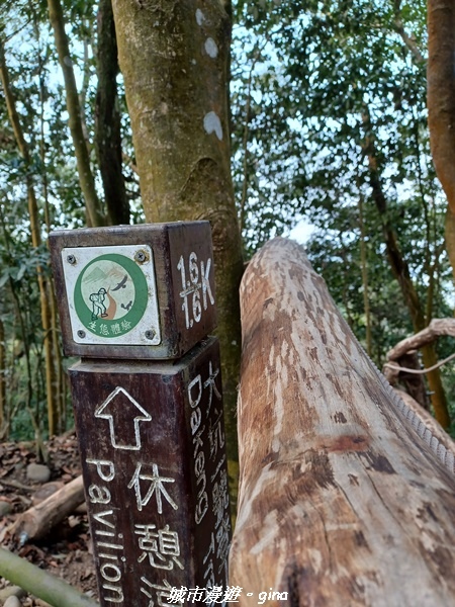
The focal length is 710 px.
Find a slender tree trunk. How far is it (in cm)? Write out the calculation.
Pixel: (405, 279)
Endpoints: (366, 109), (448, 425)
Apparent size = √((448 − 366)² + (425 − 109)²) = 326 px
Actual size ≈ 195.4 cm
Depth = focal length × actual size / apparent size = 710 × 195.4 / 326 = 425.6 cm
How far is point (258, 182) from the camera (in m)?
3.72
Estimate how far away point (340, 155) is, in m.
3.60
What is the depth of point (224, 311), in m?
1.54
